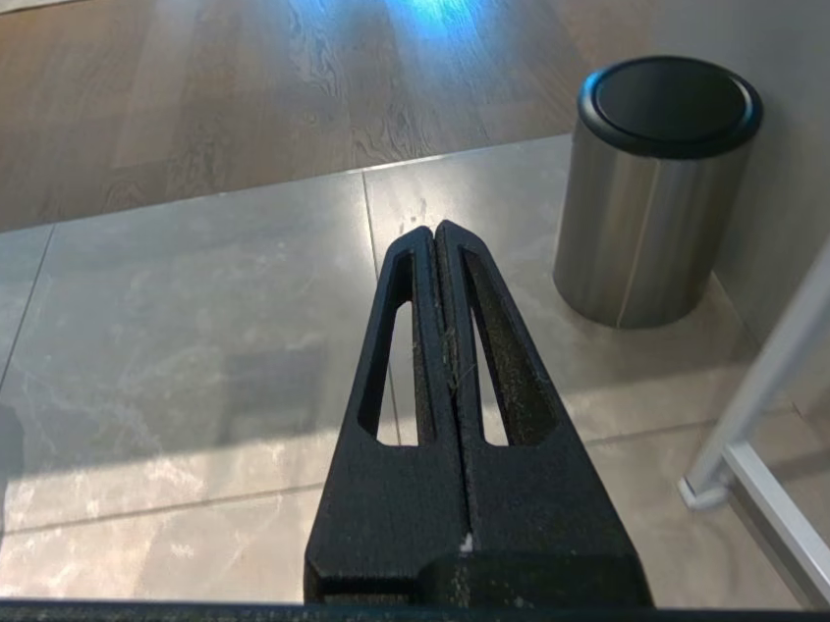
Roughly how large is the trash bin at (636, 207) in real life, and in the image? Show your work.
True size ≈ 35.4 cm
Edges: (599, 321), (686, 58)
Size in the image = √((686 - 599)² + (321 - 58)²) = 277 px
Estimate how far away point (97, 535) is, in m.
0.778
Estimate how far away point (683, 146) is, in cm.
67.5
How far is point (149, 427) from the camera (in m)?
0.865
